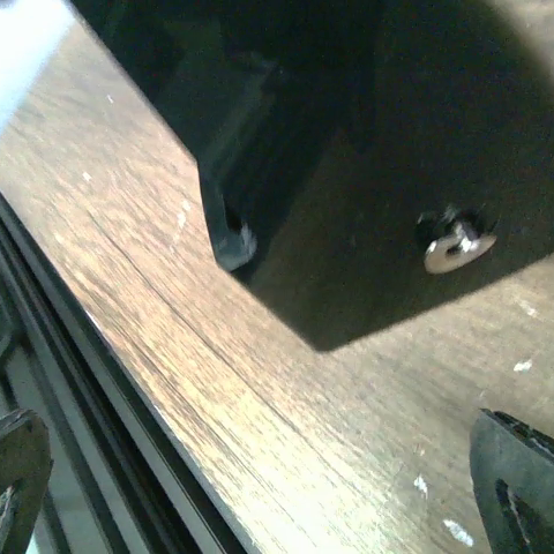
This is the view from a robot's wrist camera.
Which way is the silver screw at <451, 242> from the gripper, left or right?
I'm going with right.
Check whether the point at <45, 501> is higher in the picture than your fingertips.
No.
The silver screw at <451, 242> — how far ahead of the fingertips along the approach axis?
Roughly 4.3 cm ahead of the tips.
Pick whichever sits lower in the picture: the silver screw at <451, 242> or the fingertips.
The fingertips are lower in the picture.
